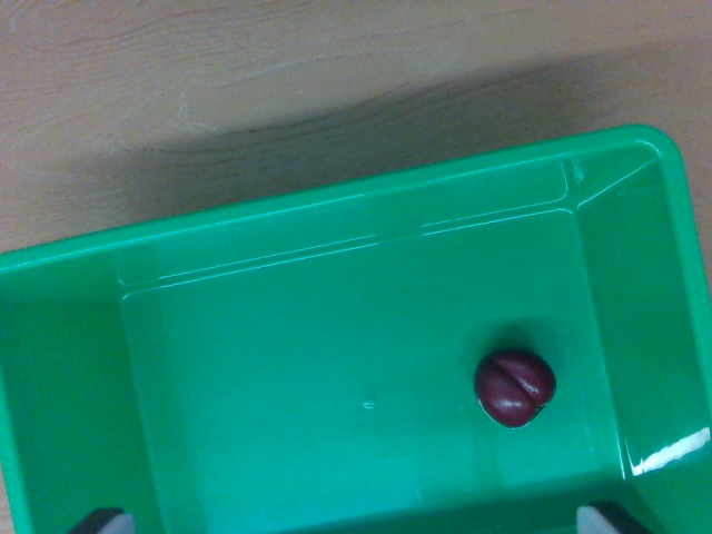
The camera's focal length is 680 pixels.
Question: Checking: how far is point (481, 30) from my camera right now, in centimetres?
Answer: approximately 49 centimetres

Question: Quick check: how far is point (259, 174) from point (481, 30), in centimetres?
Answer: approximately 19 centimetres

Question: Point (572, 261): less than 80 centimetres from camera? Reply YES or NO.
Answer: YES

